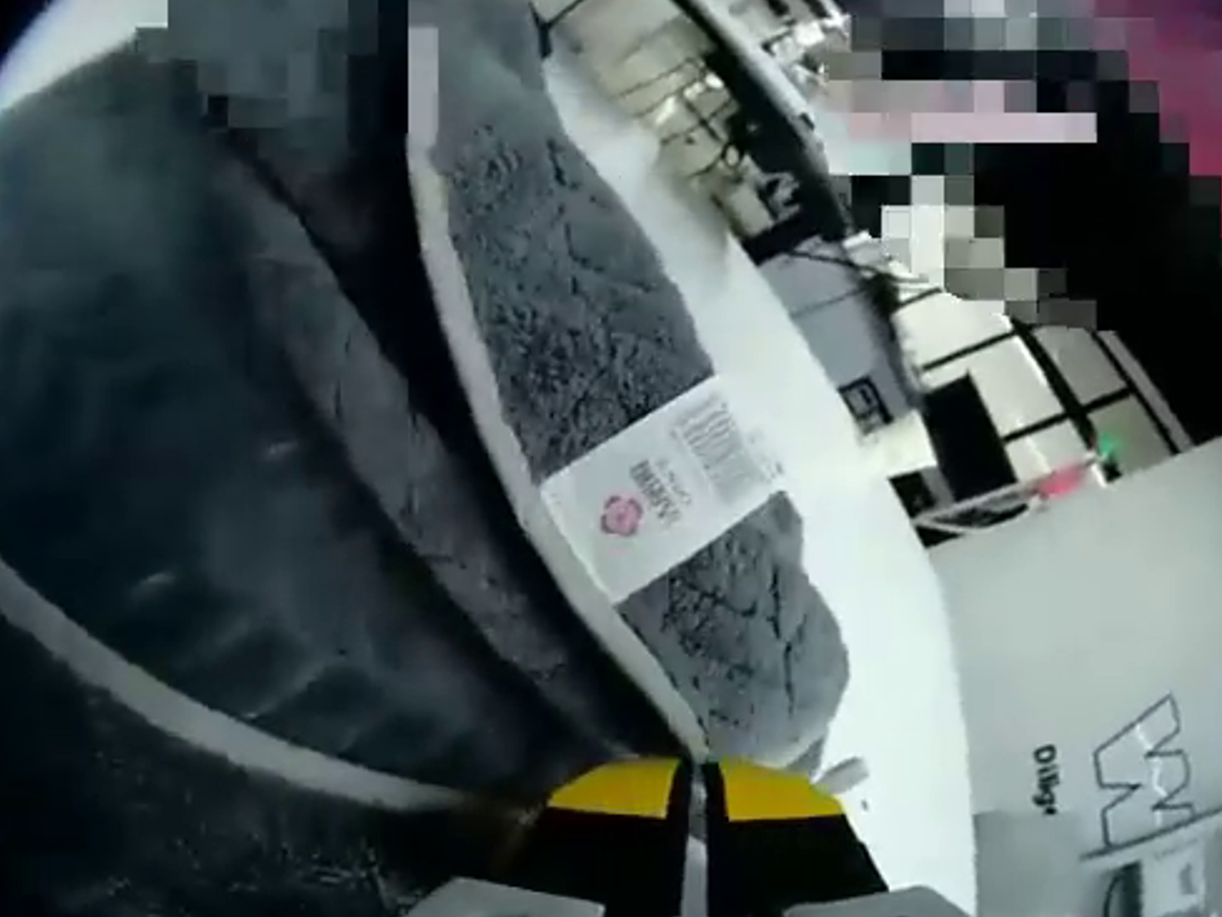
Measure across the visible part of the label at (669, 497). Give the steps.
Real size: about 3.1 cm
Edges: (626, 430), (702, 548)
Size in pixels = sqrt((702 - 626)^2 + (548 - 430)^2) = 140 px
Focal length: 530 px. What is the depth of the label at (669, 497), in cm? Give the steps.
Depth = focal length * real size / size in pixels = 530 * 3.1 / 140 = 11.7 cm
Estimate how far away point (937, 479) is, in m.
2.533
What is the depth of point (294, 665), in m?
0.079
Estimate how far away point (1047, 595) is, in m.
2.186
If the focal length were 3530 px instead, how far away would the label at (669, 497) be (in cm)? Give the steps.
Depth = focal length * real size / size in pixels = 3530 * 3.1 / 140 = 78.2 cm
